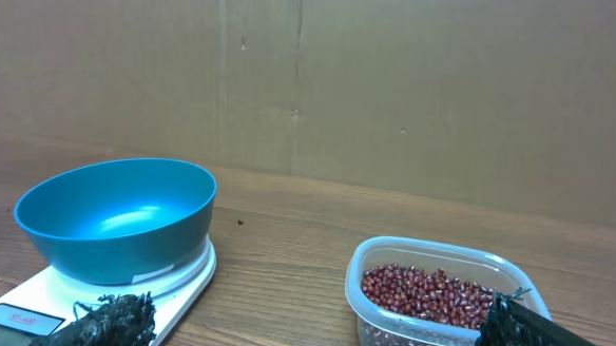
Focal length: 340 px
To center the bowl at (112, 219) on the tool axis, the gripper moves 23.3 cm left and 11.6 cm down.
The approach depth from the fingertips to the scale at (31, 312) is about 14.4 cm.
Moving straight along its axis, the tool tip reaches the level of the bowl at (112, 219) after 25.3 cm.
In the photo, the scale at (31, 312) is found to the left of the gripper.
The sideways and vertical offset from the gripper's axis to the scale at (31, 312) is 24.7 cm left and 14.4 cm down.
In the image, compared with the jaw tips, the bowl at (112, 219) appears higher.
